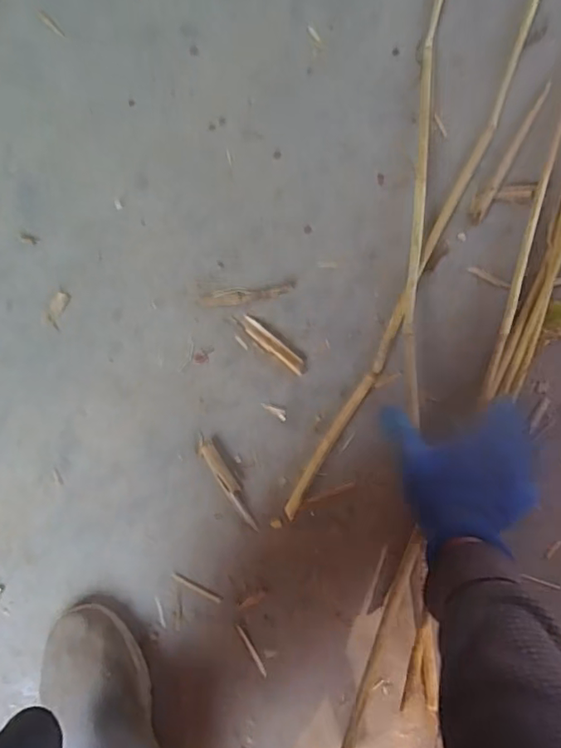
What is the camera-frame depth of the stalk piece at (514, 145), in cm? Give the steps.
Edge pixels: (549, 81), (473, 222)
Real size parallel to the image plane ≈ 17.3 cm
Size in the image = √((549 - 473)² + (222 - 81)²) = 160 px
Focal length ≈ 560 px
Distance = focal length · real size / size in the image = 560 · 17.3 / 160 = 60.5 cm
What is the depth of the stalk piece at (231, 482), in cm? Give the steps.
Edge pixels: (199, 436), (257, 530)
Real size parallel to the image plane ≈ 11.8 cm
Size in the image = √((257 - 199)² + (530 - 436)²) = 110 px
Distance = focal length · real size / size in the image = 560 · 11.8 / 110 = 60.1 cm
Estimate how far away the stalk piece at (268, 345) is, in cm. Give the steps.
Edge pixels: (239, 319), (306, 369)
Real size parallel to the image plane ≈ 9.1 cm
Size in the image = √((306 - 239)² + (369 - 319)²) = 84 px
Distance = focal length · real size / size in the image = 560 · 9.1 / 84 = 60.7 cm
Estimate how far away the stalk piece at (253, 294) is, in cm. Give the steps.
Edge pixels: (200, 301), (294, 288)
Real size parallel to the image plane ≈ 10.4 cm
Size in the image = √((294 - 200)² + (301 - 288)²) = 95 px
Distance = focal length · real size / size in the image = 560 · 10.4 / 95 = 61.3 cm
